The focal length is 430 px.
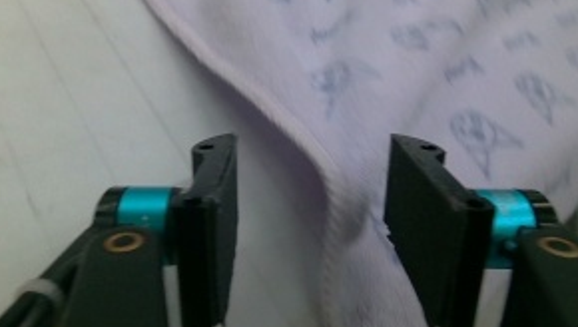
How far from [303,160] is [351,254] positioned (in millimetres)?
34

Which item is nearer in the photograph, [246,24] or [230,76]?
[230,76]

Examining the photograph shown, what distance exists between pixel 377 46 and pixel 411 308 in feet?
0.354

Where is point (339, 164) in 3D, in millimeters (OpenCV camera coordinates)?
(13, 0, 113)

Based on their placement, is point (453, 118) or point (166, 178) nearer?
point (166, 178)

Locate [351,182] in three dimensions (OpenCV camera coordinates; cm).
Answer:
(1.6, 0.5, 11.1)

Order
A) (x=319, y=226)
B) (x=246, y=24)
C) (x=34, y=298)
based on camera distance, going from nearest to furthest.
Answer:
1. (x=34, y=298)
2. (x=319, y=226)
3. (x=246, y=24)

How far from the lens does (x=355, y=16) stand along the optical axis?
0.578 ft

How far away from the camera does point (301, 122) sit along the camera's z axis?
0.119 metres

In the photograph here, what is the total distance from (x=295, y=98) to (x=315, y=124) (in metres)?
0.011

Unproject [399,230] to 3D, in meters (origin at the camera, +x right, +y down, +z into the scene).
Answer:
(0.024, 0.014, 0.094)

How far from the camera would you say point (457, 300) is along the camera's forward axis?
0.243 feet

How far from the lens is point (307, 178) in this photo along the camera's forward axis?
119 mm

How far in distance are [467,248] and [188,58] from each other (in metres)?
0.108

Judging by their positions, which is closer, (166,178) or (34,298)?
(34,298)

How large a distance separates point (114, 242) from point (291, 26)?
0.114m

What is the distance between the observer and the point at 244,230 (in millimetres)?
117

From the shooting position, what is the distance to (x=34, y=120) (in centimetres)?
11.7

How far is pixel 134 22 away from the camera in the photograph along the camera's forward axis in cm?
15.1

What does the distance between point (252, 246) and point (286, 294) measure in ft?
0.049

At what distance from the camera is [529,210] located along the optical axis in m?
0.079

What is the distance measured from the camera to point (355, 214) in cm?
10.4

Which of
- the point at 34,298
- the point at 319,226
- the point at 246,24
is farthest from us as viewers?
the point at 246,24
